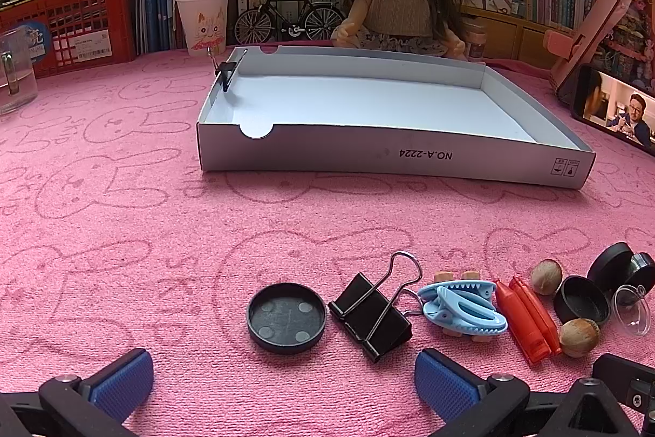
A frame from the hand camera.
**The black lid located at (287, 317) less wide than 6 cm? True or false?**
true

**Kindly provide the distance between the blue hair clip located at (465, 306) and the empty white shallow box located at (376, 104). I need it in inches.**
10.2

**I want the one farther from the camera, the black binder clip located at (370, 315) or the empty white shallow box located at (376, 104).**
empty white shallow box

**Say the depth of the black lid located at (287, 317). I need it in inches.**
6.8

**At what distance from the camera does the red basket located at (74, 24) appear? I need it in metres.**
0.485

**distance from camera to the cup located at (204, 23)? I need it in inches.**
18.9

